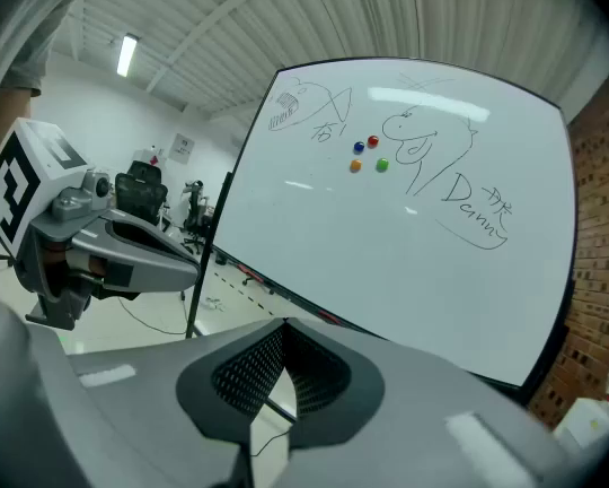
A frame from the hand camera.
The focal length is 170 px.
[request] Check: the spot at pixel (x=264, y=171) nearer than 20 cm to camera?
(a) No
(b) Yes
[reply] a
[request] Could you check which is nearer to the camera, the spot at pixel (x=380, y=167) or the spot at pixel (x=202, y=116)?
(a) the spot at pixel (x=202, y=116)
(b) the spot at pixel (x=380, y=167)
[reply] b
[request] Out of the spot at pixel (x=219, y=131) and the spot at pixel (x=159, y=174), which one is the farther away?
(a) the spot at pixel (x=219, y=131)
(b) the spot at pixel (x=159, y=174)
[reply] a
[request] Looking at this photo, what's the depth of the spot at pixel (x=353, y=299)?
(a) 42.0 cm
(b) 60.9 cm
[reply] a
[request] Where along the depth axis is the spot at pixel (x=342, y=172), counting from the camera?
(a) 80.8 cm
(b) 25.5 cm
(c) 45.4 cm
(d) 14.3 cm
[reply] c
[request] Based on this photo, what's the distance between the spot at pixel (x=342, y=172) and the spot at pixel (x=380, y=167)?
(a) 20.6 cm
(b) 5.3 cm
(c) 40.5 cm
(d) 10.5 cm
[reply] d
